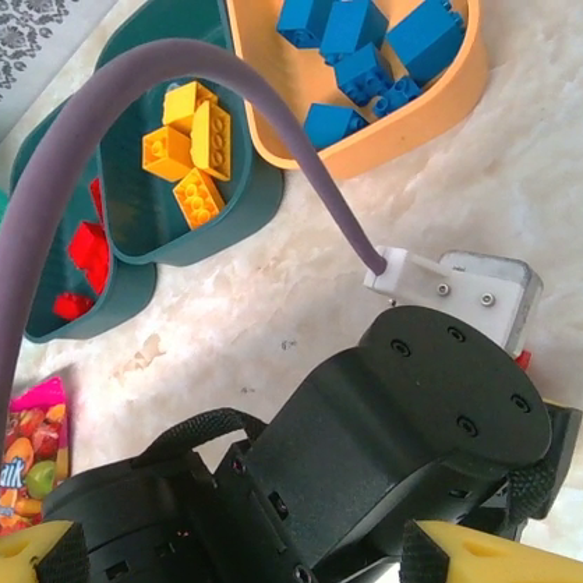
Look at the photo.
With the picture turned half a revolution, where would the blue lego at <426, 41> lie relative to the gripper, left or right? Left.
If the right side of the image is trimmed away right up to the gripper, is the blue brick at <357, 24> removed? Yes.
